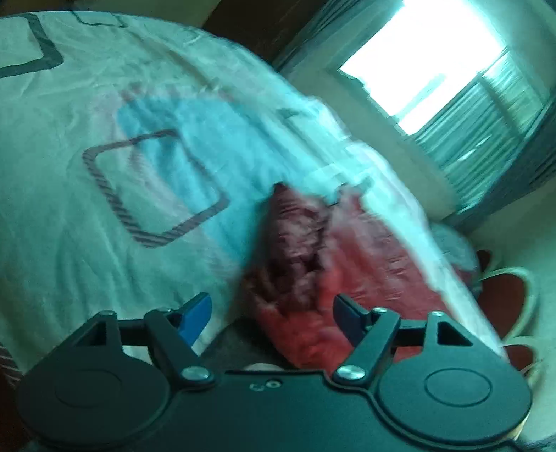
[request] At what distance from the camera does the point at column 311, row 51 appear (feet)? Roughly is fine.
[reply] Roughly 5 ft.
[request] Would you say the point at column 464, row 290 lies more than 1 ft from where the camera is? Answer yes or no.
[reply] yes
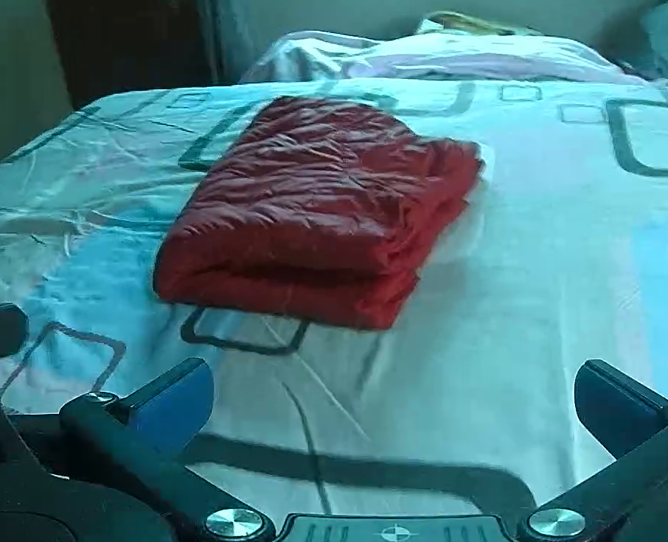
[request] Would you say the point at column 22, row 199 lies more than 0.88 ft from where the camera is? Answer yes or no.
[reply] yes
